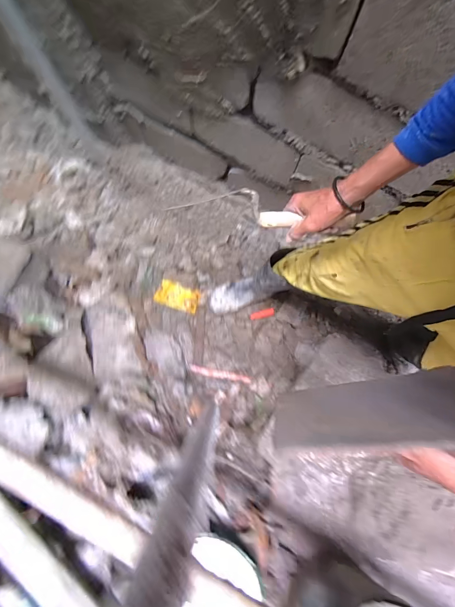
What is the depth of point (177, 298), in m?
1.212
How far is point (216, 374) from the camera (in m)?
1.107
